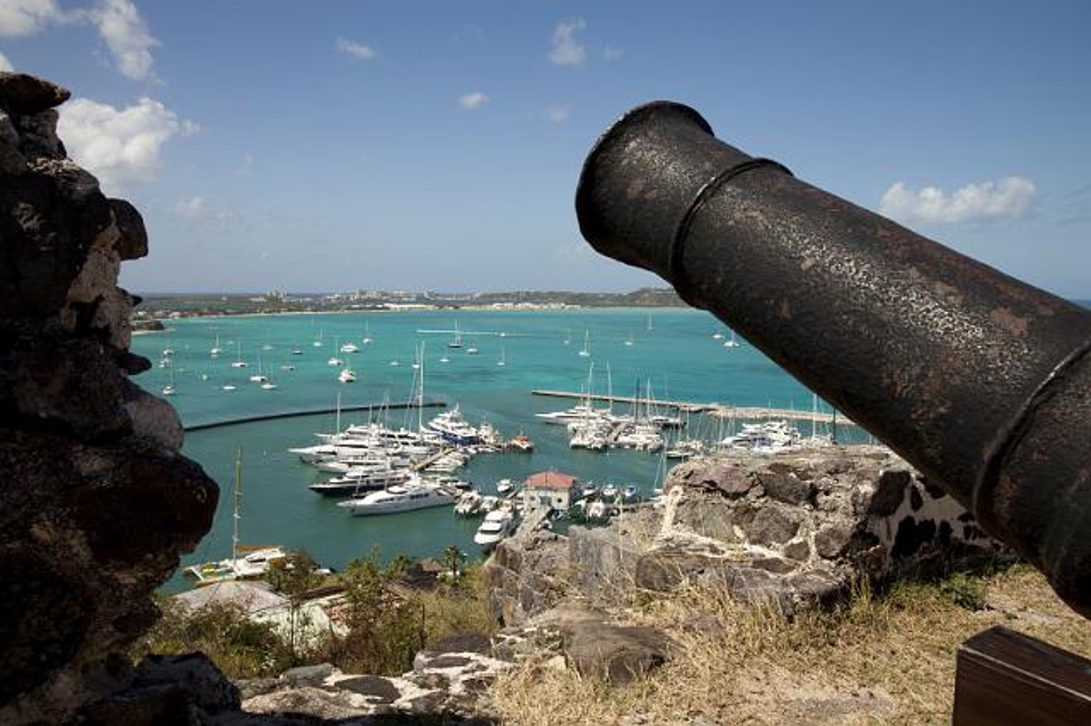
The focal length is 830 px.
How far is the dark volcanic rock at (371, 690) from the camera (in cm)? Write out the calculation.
Edge pixels: (343, 679), (400, 697)
Physical size: about 25.8 cm
Size in pixels = sqrt((400 - 343)^2 + (697 - 679)^2) = 60 px
Depth = focal length * physical size / size in pixels = 830 * 25.8 / 60 = 356.9 cm
